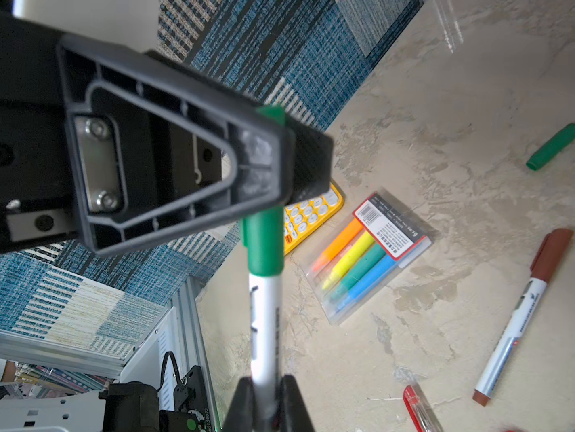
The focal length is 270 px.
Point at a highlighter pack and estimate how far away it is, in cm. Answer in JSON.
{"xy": [380, 240], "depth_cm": 31.3}
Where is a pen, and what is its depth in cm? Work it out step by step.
Location: (555, 245)
Edge pixels: (476, 401), (563, 228)
Apparent span = sqrt((563 - 476)^2 + (401 - 228)^2) = 194 px
Real span ≈ 14.4 cm
Distance = focal length * real span / apparent span = 270 * 14.4 / 194 = 20.0 cm
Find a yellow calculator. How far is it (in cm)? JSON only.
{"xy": [309, 213], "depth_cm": 42.3}
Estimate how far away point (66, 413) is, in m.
0.295
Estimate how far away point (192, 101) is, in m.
0.073
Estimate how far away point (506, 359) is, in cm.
21.0
